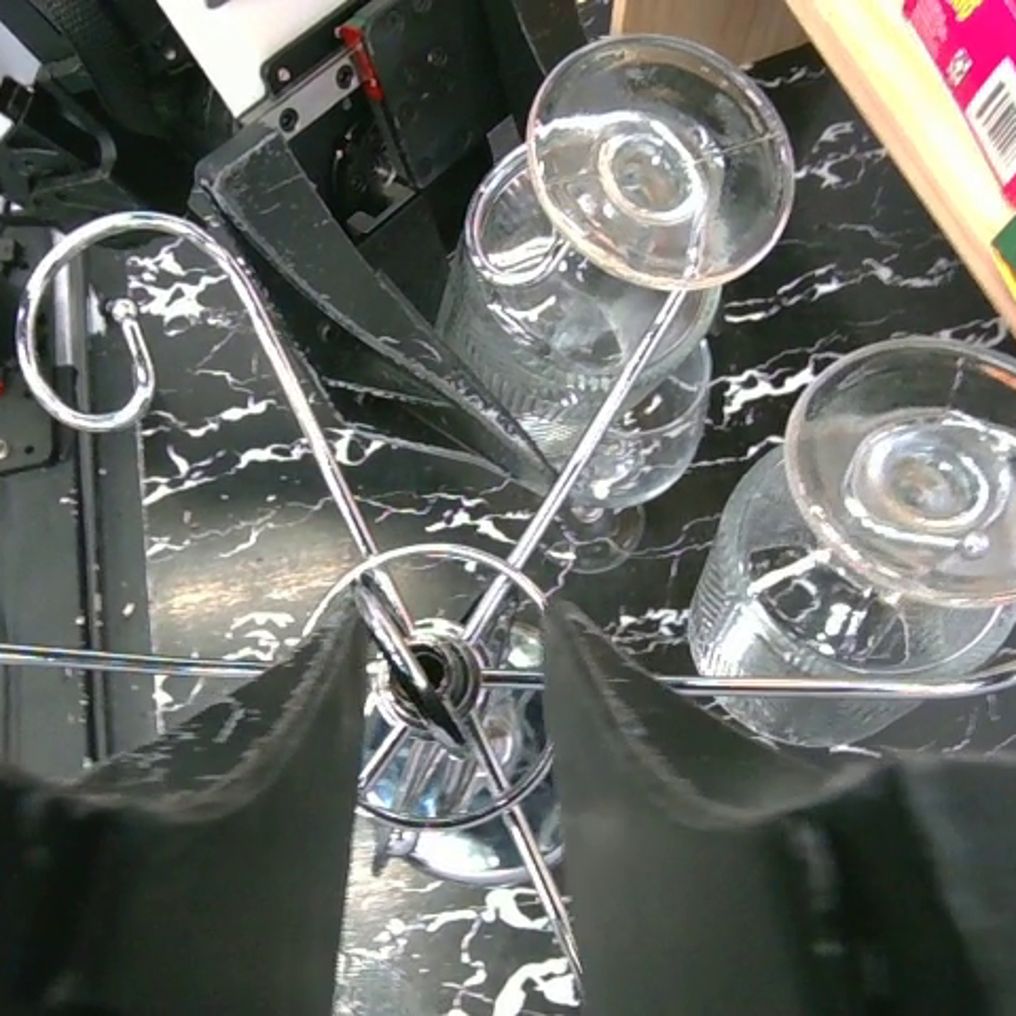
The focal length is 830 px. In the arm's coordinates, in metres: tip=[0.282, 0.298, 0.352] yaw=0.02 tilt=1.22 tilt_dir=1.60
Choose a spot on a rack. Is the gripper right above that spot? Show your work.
Rack: at (871, 47)
Spot straight below the gripper: (461, 640)
Offset right in the picture ~ 0.166 m
Offset up in the picture ~ 0.264 m
Picture right, in the arm's axes = (cos(yaw), sin(yaw)) = (cos(0.02), sin(0.02)) = (1.000, 0.020)
Picture up, in the arm's axes = (-sin(yaw), cos(yaw)) = (-0.020, 1.000)
Move = offset right * picture right + offset up * picture up = 0.166 * (1.000, 0.020) + 0.264 * (-0.020, 1.000) = (0.161, 0.267) m
Goal = tip + move = (0.282, 0.298) + (0.161, 0.267) = (0.443, 0.565) m
Distance to move = sqrt(0.161**2 + 0.267**2) = 0.312 m
Lined up (within 0.02 m)? 0.312 >= 0.02, so no
